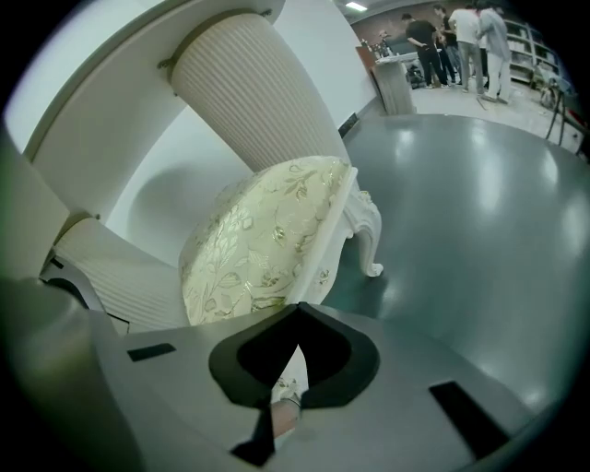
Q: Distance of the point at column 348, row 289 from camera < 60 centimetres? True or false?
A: true
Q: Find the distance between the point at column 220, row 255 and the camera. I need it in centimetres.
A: around 14.5 centimetres
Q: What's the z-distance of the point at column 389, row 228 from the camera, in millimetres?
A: around 455 millimetres
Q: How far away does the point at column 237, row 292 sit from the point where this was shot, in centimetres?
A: around 12.2 centimetres
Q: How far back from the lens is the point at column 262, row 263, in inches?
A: around 4.8 inches
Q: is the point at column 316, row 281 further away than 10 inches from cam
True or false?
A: false
